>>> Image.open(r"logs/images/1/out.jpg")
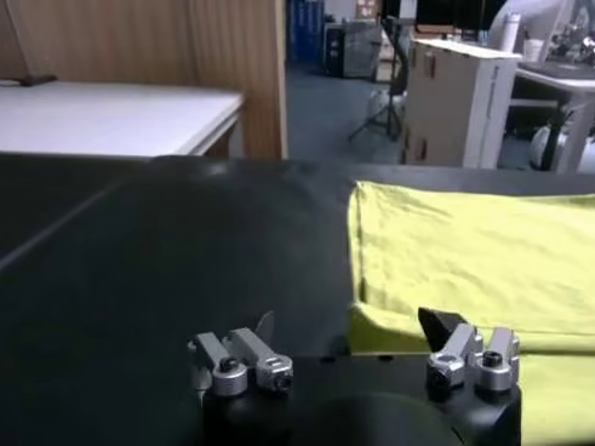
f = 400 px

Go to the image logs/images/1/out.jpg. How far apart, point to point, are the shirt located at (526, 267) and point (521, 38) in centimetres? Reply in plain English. Somewhere around 169.3 cm.
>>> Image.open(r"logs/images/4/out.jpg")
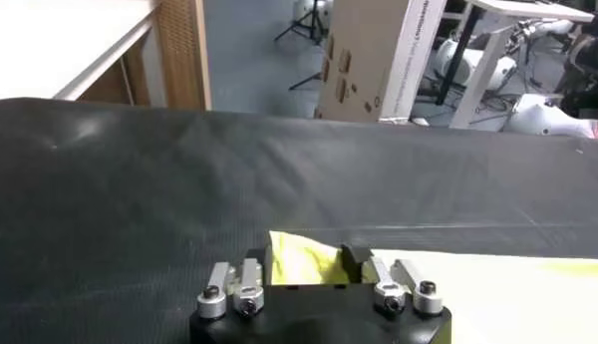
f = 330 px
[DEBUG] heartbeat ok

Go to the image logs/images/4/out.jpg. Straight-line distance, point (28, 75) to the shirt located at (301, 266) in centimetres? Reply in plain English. Around 43.8 cm.
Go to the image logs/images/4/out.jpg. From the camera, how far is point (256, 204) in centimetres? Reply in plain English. Close to 26.2 cm.
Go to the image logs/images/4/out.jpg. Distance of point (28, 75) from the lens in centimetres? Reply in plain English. Roughly 41.5 cm from the viewpoint.
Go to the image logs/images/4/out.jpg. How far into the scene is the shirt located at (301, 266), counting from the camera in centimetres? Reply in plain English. The camera is 22.7 cm from the shirt located at (301, 266).
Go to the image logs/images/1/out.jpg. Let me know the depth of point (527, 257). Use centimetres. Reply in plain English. Maybe 36.1 cm.
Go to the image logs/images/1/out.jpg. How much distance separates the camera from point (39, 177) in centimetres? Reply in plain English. 54.5 cm from the camera.
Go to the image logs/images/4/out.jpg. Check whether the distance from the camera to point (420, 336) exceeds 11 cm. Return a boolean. True
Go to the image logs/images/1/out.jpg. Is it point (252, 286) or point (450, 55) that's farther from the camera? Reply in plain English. Point (450, 55) sits farther back.
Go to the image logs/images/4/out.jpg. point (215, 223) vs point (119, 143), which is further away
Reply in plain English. I think point (119, 143).
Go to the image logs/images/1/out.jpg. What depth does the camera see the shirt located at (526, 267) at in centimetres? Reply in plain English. 34.7 cm from the camera.
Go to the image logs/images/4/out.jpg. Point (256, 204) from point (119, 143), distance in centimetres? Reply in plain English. About 14.8 cm.
